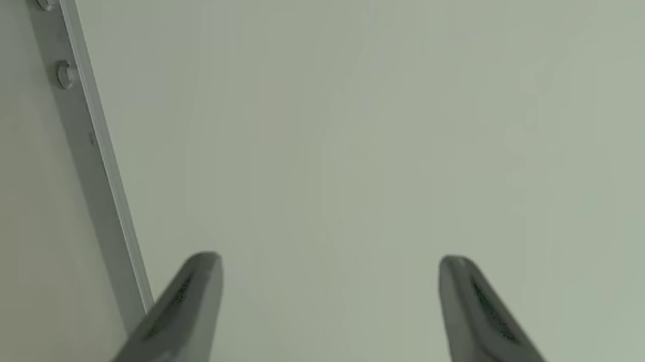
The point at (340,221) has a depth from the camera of seventy-one centimetres.
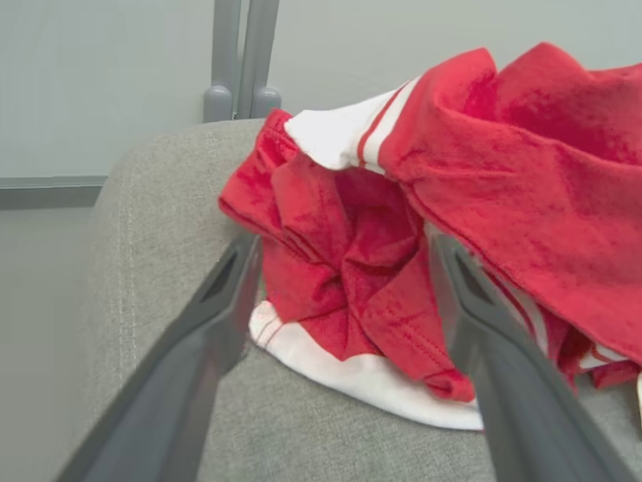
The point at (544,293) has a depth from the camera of sixteen centimetres.
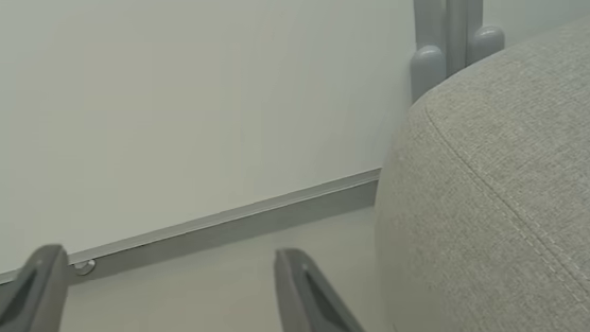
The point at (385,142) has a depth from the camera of seventy-seven centimetres.
